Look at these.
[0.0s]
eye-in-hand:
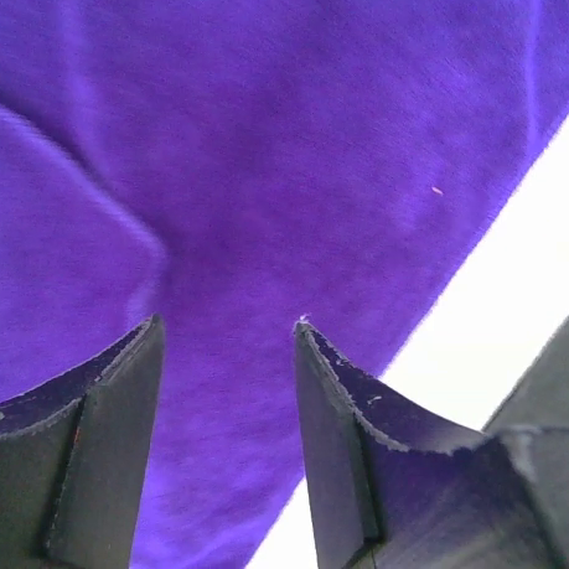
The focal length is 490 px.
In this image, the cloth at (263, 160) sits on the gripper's right.
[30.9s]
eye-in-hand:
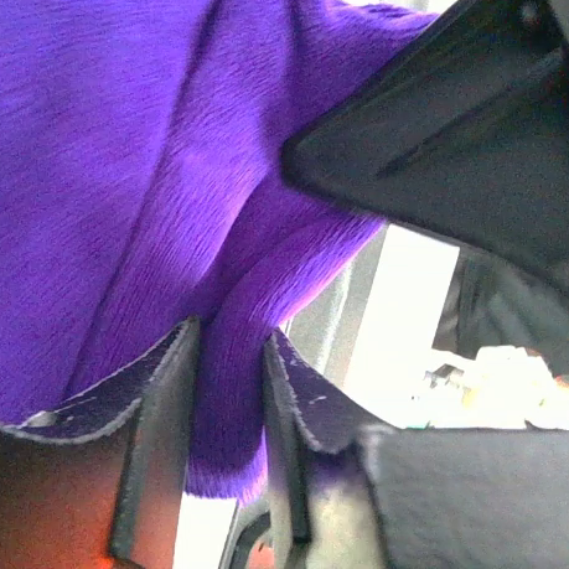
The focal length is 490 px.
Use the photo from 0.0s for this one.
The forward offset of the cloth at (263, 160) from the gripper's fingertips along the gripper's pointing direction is 10cm.
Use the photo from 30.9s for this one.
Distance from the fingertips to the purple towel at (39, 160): 7cm.
